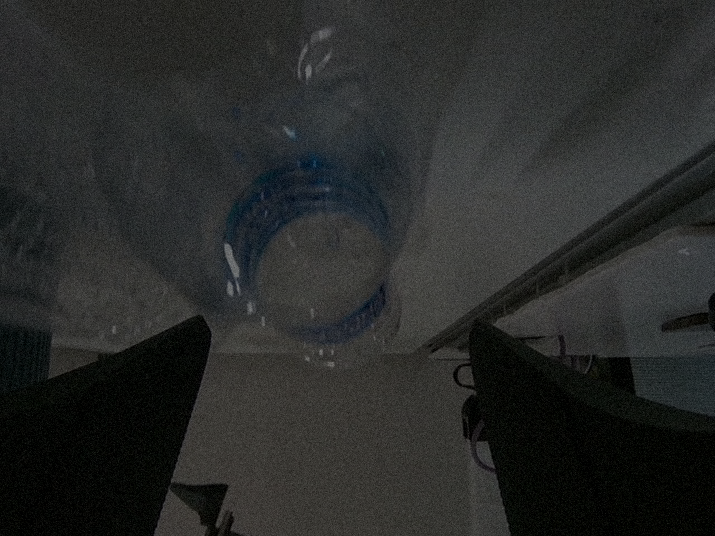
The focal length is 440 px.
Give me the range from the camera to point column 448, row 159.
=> ~15.4 cm
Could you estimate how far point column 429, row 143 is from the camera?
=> ~14.4 cm
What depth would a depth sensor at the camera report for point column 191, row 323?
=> ~13.9 cm
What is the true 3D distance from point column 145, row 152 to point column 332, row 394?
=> ~91.1 cm
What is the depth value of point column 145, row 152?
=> ~14.5 cm
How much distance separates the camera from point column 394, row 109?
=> ~12.6 cm
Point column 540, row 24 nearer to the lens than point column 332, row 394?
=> Yes
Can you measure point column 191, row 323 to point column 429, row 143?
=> ~9.7 cm
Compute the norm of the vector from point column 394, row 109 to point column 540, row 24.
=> ~4.3 cm
